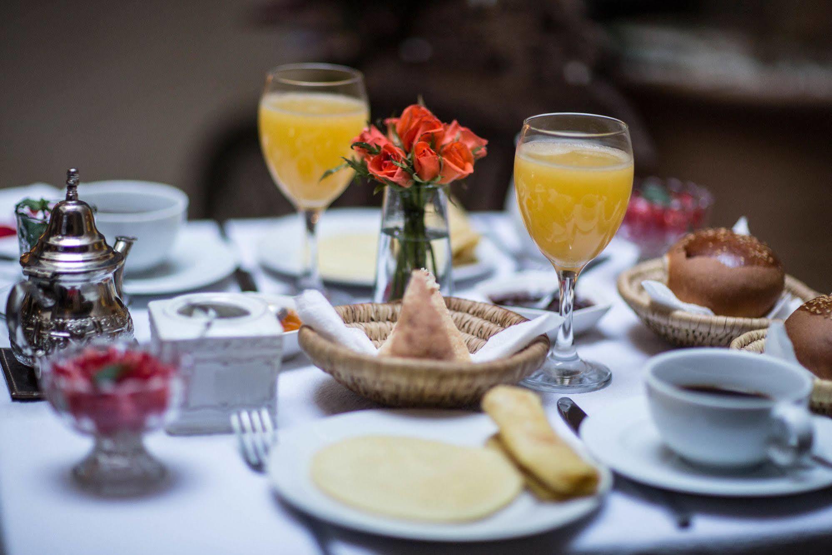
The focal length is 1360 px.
approx. length of the wicker basket @ <423, 371> = 0.16 m
the wine glass of orange juice @ <572, 218> measured width = 0.08 m
farther of the round crepe @ <416, 477> and the silver teapot @ <69, 285> = The silver teapot
width of the silver teapot @ <69, 285> in scene = 0.08 m
